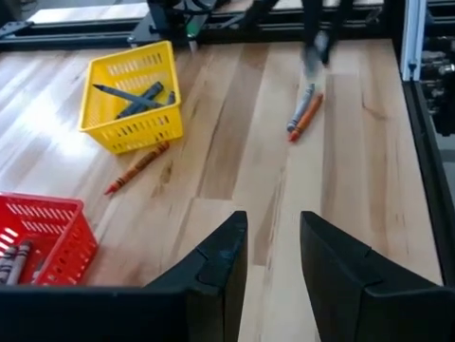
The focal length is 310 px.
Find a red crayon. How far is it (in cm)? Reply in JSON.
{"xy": [137, 168], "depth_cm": 35.2}
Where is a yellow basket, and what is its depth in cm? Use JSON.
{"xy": [134, 95], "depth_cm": 40.3}
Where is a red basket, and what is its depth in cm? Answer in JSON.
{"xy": [14, 251], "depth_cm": 29.6}
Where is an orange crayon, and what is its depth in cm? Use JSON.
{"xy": [312, 113], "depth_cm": 37.1}
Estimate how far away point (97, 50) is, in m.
0.562
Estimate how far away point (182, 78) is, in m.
0.465
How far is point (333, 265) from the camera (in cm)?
7.3
